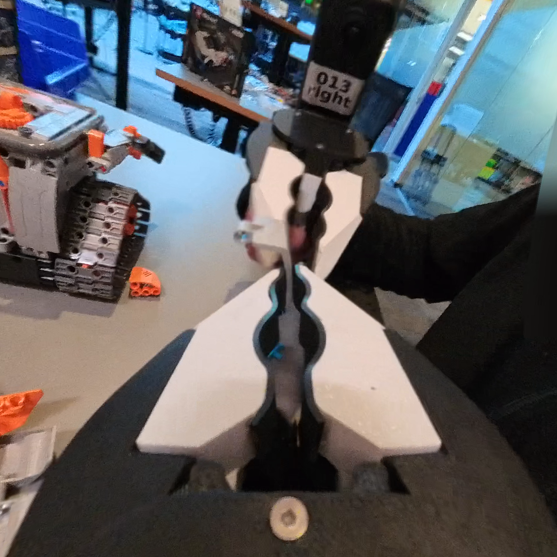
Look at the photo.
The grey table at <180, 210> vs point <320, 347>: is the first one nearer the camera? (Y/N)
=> N
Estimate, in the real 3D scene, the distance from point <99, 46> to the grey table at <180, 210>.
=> 163 inches
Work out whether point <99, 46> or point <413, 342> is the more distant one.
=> point <99, 46>
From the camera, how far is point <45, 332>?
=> 9 inches
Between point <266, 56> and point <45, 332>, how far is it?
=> 188 inches
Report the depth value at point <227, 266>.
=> 14 inches
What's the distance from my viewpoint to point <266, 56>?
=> 163 inches
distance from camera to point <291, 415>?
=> 9 inches
